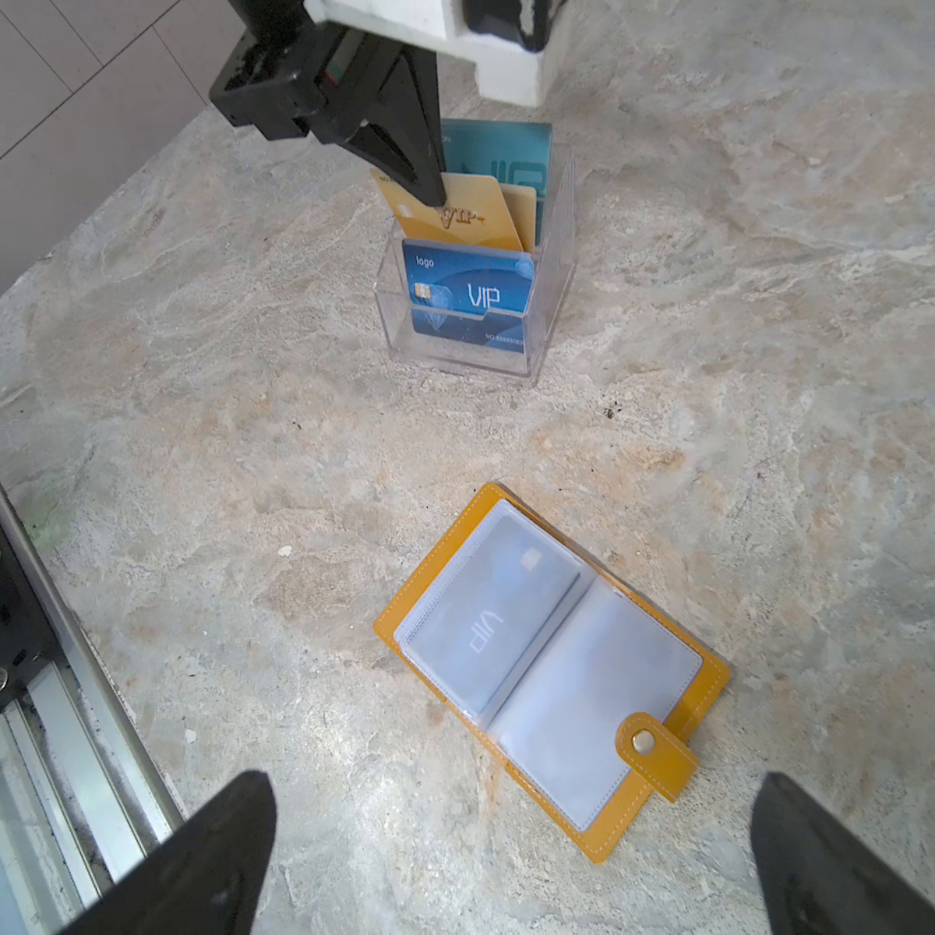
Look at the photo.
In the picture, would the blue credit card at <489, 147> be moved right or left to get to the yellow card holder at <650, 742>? right
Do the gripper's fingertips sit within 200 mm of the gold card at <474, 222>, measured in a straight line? no
